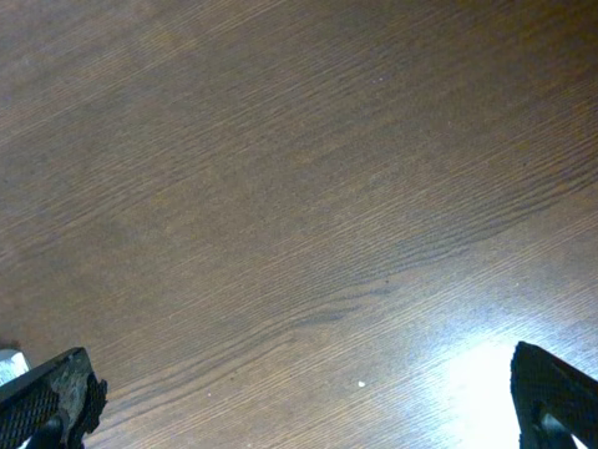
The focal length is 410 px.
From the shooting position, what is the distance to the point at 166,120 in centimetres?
35.9

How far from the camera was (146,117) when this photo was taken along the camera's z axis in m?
0.36

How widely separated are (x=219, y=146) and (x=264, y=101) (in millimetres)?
57

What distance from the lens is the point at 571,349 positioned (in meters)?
0.36

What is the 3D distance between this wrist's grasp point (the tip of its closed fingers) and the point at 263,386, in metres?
0.28

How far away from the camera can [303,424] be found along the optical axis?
347 millimetres

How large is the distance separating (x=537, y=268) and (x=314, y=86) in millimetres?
255

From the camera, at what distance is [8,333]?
344mm

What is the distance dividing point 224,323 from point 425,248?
18.7cm

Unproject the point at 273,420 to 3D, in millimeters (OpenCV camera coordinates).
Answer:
(-22, 169, 347)

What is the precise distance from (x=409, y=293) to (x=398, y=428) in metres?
0.12

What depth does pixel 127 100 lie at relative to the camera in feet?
1.18

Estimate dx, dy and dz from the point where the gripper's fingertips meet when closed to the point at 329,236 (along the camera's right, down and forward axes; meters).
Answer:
(0.030, -0.024, 0.262)

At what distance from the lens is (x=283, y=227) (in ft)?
1.17

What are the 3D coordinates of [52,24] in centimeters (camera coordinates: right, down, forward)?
(-22.7, -18.4, 36.1)

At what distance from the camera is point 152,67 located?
362 millimetres

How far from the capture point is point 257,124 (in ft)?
1.19

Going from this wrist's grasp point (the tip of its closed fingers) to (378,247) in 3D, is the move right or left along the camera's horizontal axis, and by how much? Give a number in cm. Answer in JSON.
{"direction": "right", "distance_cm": 7.2}

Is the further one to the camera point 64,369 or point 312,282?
point 312,282

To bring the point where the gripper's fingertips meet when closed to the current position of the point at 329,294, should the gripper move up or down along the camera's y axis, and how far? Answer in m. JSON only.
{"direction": "down", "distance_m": 0.027}

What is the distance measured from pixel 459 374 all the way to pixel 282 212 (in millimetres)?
208

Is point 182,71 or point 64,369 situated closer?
point 64,369

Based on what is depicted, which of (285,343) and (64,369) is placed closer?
(64,369)

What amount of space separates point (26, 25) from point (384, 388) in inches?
18.08

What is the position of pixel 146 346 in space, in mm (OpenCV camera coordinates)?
(-133, 106, 347)
